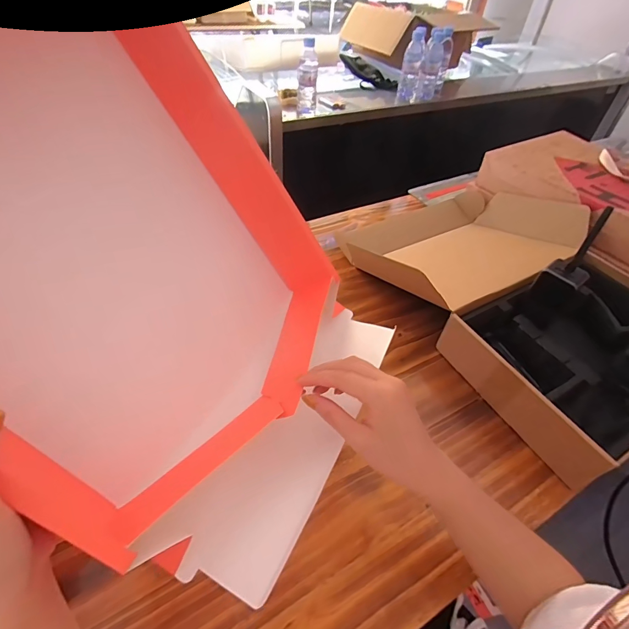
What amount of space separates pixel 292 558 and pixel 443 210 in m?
0.769

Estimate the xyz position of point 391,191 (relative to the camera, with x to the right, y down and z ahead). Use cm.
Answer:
(46.2, -73.9, 219.3)

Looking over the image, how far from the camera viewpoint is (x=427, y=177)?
2.135 metres

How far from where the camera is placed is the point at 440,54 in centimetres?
116.7

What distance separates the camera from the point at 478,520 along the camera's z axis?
0.309 meters

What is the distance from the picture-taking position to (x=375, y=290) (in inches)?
26.91

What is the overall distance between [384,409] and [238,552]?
154mm

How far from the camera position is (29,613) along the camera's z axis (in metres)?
0.210

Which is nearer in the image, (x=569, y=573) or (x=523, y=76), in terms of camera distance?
(x=569, y=573)

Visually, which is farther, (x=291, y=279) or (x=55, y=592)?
(x=291, y=279)

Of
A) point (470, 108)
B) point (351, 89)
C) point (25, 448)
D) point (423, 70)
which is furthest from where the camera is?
point (470, 108)

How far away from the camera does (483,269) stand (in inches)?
25.80

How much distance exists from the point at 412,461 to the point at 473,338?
292 mm

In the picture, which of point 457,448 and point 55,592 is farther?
point 457,448

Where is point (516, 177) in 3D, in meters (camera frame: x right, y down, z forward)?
(0.430, -0.292, 0.780)

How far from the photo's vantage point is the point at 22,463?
0.728ft

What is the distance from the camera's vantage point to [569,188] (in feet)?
2.330

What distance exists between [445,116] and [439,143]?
0.142 meters

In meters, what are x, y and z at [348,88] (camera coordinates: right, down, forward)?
(0.133, -0.888, 1.441)

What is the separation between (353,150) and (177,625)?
7.006 feet

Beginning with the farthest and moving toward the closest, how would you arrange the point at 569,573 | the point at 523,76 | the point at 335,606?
the point at 523,76 > the point at 335,606 > the point at 569,573

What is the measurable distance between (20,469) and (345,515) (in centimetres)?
33.2

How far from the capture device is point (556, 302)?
549 mm
